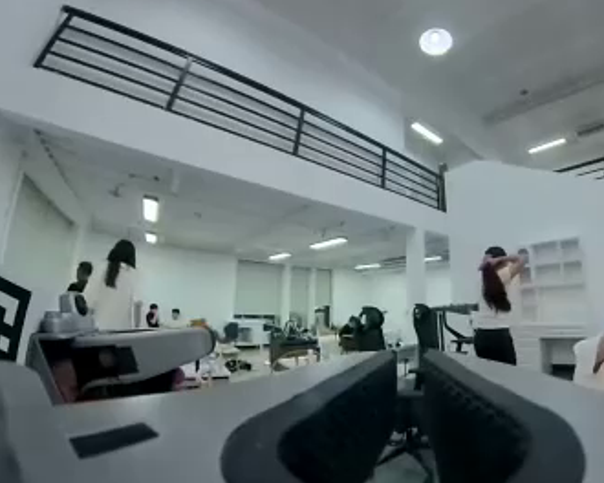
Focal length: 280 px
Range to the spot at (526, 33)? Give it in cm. 316.7 centimeters.
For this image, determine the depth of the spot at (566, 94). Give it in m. 3.926 meters.
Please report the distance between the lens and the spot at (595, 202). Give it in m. 2.270 meters.
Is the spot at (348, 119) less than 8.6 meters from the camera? Yep.
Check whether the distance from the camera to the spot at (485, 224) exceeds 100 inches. Yep.
